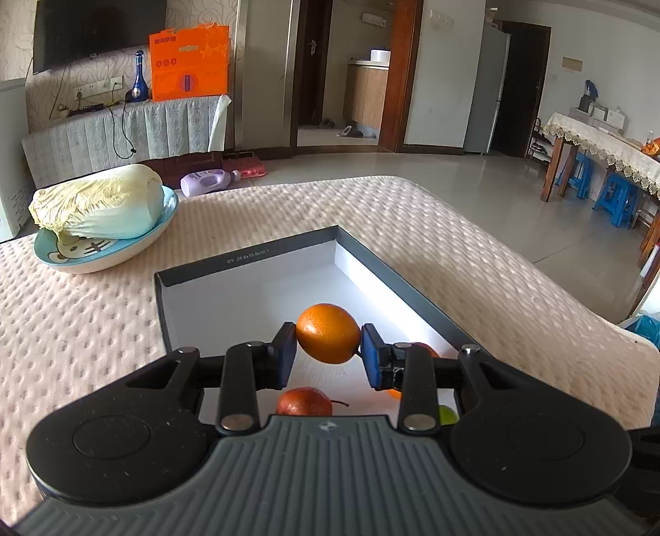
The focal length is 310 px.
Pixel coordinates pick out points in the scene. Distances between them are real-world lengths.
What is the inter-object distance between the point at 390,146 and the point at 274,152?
43.41 inches

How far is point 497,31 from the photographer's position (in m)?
2.169

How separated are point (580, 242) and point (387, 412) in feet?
7.463

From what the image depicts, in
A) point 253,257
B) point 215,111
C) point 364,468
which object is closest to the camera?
point 364,468

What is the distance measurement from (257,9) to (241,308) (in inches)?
80.55

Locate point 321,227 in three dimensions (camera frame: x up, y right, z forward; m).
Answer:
(0.039, -0.010, 0.380)

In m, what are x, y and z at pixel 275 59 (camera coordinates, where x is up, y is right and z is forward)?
(1.303, -0.349, 1.691)

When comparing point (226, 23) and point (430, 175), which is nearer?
point (226, 23)

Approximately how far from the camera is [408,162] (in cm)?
242.2

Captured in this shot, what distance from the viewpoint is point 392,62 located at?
2.221 meters

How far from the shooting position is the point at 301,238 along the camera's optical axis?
0.279 metres

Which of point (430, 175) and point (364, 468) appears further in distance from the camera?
point (430, 175)

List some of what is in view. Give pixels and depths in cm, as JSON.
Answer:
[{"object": "round orange fruit", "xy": [328, 333], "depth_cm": 13.9}, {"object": "shallow white-lined dark-rimmed box", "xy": [256, 258], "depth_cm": 26.3}]

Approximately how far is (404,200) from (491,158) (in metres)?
3.410

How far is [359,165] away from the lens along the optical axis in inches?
86.76

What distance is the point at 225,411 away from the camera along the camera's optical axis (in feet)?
0.204

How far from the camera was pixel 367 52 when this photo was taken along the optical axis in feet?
9.856

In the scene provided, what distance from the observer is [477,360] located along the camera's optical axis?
0.088m
